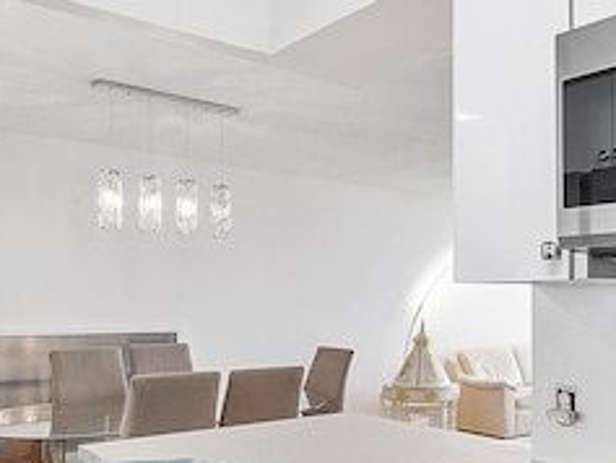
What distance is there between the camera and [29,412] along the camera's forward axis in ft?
15.4

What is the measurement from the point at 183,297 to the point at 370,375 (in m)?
2.14

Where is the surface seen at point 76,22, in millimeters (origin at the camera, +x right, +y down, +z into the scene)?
(-915, -850, 3542)

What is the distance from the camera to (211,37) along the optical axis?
279 cm

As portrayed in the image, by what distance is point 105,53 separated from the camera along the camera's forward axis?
12.9 feet

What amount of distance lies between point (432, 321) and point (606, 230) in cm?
690

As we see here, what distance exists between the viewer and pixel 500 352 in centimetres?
829

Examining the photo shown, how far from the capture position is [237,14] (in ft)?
9.30

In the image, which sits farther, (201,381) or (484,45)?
(201,381)

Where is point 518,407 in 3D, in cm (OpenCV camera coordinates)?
(197, 165, 684)

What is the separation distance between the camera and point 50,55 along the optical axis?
405cm

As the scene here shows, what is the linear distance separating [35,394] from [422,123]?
3291 millimetres

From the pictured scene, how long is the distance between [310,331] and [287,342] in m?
0.27

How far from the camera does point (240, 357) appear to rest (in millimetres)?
6751

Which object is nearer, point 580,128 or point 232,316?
point 580,128

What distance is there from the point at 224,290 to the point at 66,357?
82.5 inches

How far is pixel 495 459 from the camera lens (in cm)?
193

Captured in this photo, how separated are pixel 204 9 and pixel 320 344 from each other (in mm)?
4921

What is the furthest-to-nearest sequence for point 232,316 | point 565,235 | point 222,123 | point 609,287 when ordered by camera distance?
point 232,316
point 222,123
point 609,287
point 565,235

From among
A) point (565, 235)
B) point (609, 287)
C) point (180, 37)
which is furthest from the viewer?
point (180, 37)

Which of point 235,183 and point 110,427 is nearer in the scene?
point 110,427

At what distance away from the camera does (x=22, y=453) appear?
5.72m

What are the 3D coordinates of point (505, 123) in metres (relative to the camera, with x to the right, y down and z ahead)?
(0.44, -0.24, 1.66)
